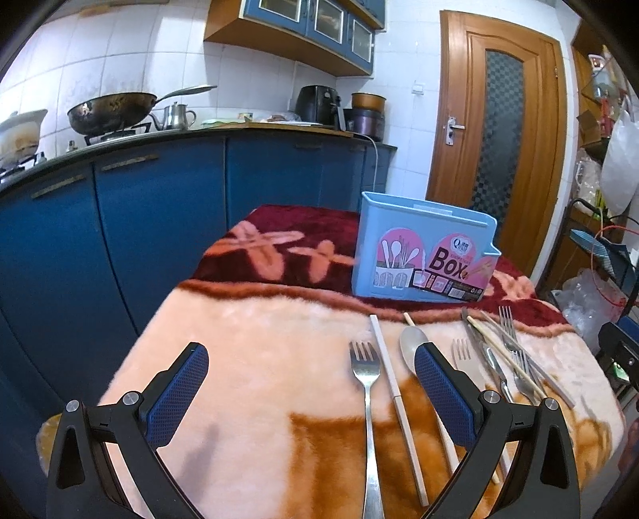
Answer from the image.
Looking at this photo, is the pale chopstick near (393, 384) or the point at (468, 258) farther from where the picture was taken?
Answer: the point at (468, 258)
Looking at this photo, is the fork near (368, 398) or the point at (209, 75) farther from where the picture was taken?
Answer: the point at (209, 75)
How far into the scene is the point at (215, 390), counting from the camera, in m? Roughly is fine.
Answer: about 0.16 m
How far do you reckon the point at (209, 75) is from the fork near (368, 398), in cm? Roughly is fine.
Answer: about 133 cm
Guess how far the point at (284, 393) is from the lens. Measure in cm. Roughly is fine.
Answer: about 16 cm
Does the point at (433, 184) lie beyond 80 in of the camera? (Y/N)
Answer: N
